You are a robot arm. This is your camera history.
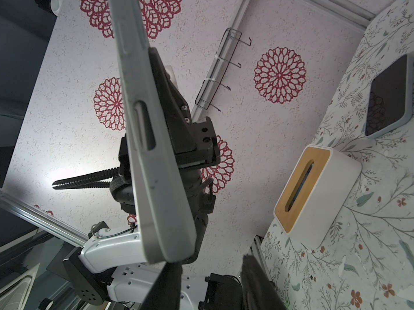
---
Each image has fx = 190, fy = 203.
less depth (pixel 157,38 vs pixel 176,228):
pixel 176,228
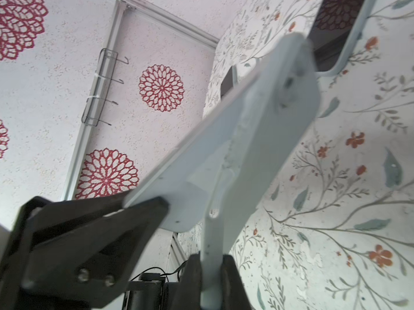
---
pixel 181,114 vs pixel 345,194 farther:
pixel 181,114
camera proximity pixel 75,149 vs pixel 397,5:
pixel 397,5
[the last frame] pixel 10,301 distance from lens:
3.7 in
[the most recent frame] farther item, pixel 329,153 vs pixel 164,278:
pixel 164,278
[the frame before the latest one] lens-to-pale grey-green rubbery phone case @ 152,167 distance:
2.8 in
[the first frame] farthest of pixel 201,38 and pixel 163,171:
pixel 201,38
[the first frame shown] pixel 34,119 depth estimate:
28.3 in
